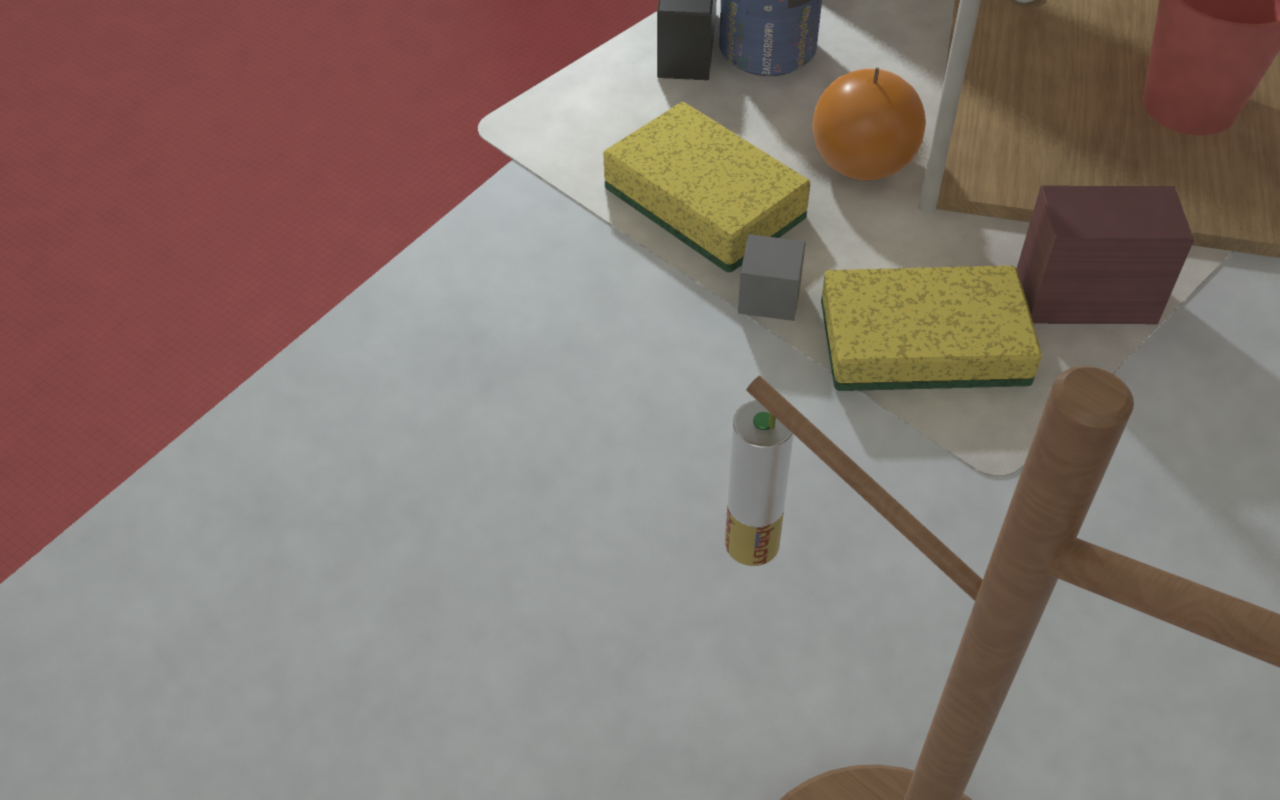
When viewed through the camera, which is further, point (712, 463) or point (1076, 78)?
point (1076, 78)

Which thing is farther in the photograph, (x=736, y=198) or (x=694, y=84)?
(x=694, y=84)

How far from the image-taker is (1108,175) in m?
0.829

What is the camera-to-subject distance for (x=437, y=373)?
74.6 cm

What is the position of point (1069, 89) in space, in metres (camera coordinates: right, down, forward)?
(0.292, -0.211, 0.885)

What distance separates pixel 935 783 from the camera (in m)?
0.426

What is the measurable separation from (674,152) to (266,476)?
319 mm

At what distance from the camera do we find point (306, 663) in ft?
2.066

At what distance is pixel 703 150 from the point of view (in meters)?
0.818

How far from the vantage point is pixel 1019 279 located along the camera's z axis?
2.466 feet

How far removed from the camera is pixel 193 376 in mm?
1911

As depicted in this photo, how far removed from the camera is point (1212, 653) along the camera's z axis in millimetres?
627

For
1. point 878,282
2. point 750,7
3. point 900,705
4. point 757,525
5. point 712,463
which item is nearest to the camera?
point 757,525

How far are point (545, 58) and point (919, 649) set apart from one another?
1.936 metres

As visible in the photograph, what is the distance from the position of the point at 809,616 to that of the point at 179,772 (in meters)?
0.304

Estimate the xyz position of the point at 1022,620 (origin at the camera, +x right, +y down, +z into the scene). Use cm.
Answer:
(10.0, 5.8, 34.2)

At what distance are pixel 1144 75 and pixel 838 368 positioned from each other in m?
0.359
